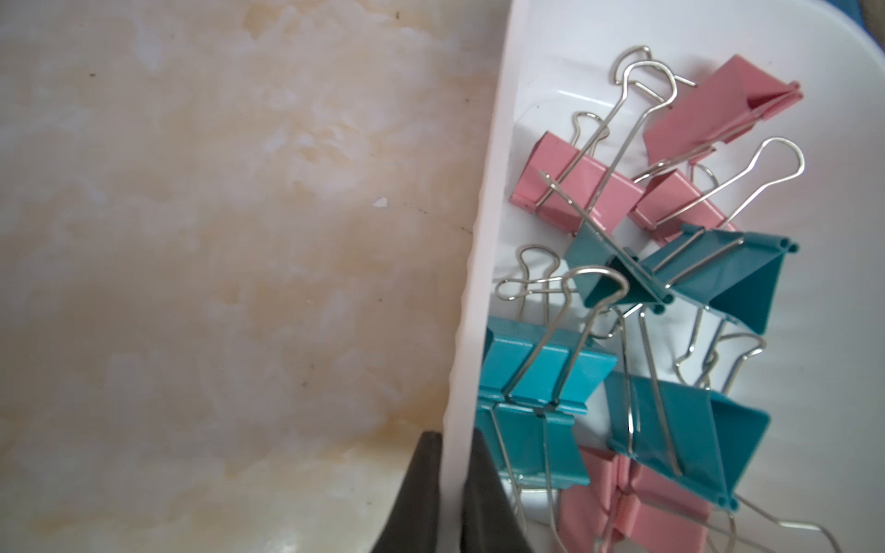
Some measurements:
Relative to the camera, the pink clip at (742, 97) sits at a depth of 4.9 in.
The real-world width of the pink clip at (742, 97) is close to 1.0 in.
From the lens, the teal clip at (720, 267) is about 4.5 in away.
